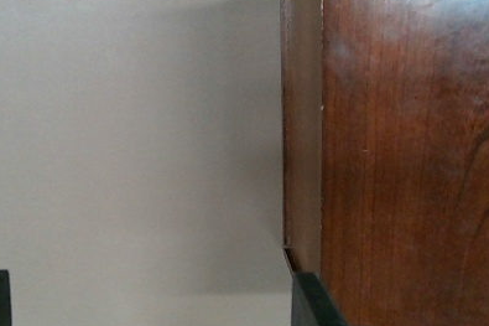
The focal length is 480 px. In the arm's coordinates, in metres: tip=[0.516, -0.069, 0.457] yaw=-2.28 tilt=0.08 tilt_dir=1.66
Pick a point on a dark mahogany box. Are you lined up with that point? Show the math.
Dark mahogany box: pixel (437, 149)
Where the gripper would land: (192, 113)
Gap right in the image ≈ 0.212 m
Gap up in the image ≈ -0.003 m
Image right, in the arm's axes = (cos(yaw), sin(yaw)) = (cos(-2.28), sin(-2.28)) = (-0.651, -0.759)
Image up, in the arm's axes = (-sin(yaw), cos(yaw)) = (0.759, -0.651)
Move = gap right * image right + gap up * image up = 0.212 * (-0.651, -0.759) + (-0.003) * (0.759, -0.651) = (-0.140, -0.159) m
New position = tip + move = (0.516, -0.069) + (-0.140, -0.159) = (0.376, -0.228) m
Length of the move = sqrt((-0.140)^2 + (-0.159)^2) = 0.212 m
Lined up (within 0.02 m)? 0.212 >= 0.02, so no
